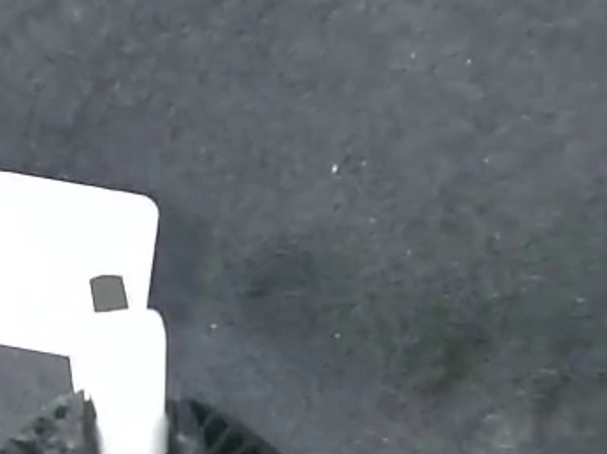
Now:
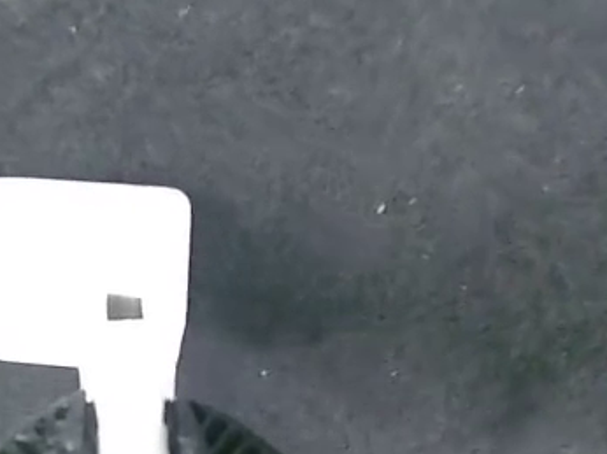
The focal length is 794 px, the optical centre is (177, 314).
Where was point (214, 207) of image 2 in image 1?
[178, 157]
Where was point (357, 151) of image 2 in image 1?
[315, 109]
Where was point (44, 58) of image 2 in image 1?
out of view
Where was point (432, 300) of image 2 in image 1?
[377, 262]
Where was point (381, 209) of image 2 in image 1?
[335, 169]
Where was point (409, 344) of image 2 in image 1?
[353, 305]
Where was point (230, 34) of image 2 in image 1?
out of view
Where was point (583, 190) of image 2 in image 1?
[521, 163]
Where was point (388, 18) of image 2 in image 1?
out of view
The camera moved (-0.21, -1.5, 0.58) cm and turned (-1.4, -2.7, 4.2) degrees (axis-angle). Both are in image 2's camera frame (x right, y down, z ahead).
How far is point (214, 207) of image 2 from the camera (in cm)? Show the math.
Match in image 1: (178, 157)
Lens distortion: small
Corrected for the turn = (178, 157) rotated by (1.4, 2.7, -4.2) degrees = (203, 136)
Shift in y = 136 − 207 = -71 px
Pixels from centre = 136 − 314 = -178 px
Depth = (focal length × move down − pixels from centre × move ahead) ÷ shift = (794 × (-1.5) − (-178) × 0.58) ÷ (-71) = (-1191 − (-103.24)) ÷ (-71) = -1087.76 ÷ (-71) = 15.3 cm
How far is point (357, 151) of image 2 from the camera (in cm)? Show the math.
Match in image 1: (315, 109)
Lens distortion: small
Corrected for the turn = (315, 109) rotated by (1.4, 2.7, -4.2) degrees = (339, 75)
Shift in y = 75 − 151 = -76 px
Pixels from centre = 75 − 314 = -239 px
Depth = (focal length × move down − pixels from centre × move ahead) ÷ shift = (794 × (-1.5) − (-239) × 0.58) ÷ (-76) = (-1191 − (-138.62)) ÷ (-76) = -1052.38 ÷ (-76) = 13.8 cm
